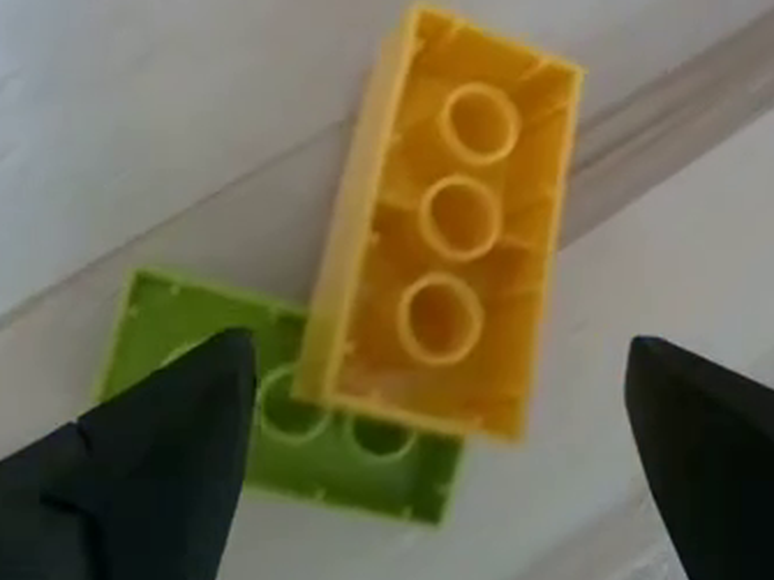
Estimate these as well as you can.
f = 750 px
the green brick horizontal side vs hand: Left.
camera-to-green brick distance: 5 in.
